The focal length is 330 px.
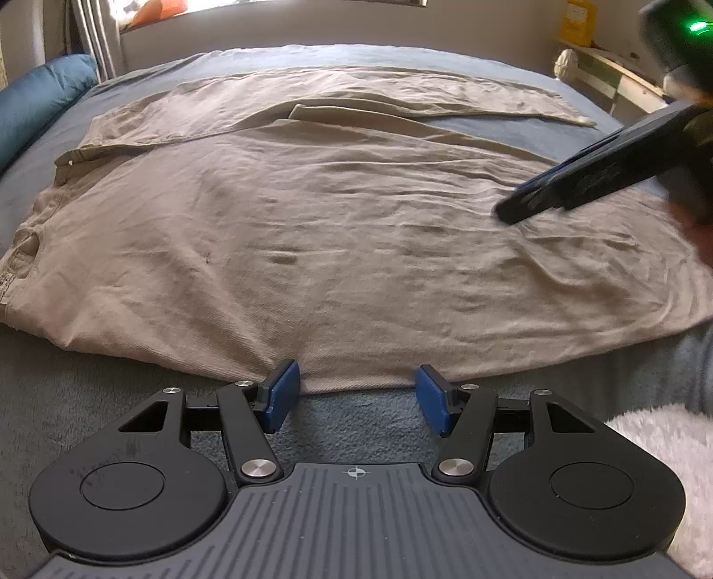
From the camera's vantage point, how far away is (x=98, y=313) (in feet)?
0.46

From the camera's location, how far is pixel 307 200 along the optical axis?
20.7cm

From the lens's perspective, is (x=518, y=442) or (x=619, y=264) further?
(x=619, y=264)

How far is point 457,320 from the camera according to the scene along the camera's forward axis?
16.4 centimetres

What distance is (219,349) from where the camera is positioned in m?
0.14

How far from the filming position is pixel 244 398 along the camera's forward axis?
9.0 cm

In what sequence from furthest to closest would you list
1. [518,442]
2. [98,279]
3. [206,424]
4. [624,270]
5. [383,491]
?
[624,270]
[98,279]
[518,442]
[206,424]
[383,491]

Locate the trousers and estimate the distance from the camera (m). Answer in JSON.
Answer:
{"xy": [334, 250], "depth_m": 0.184}

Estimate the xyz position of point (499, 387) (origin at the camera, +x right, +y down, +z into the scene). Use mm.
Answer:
(68, 48, 145)

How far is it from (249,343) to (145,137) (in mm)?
279

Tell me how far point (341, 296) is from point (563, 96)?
2.607 feet

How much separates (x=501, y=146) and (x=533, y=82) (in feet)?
1.84

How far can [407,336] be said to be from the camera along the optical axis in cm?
15.6

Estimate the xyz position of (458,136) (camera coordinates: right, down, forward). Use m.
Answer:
(0.095, -0.144, 0.284)

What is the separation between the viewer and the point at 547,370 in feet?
0.49

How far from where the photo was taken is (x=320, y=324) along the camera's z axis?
0.511ft

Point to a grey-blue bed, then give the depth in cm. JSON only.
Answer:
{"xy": [352, 423], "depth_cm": 13.1}

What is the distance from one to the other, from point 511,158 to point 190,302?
29.8 centimetres

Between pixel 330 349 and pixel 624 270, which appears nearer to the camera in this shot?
pixel 330 349
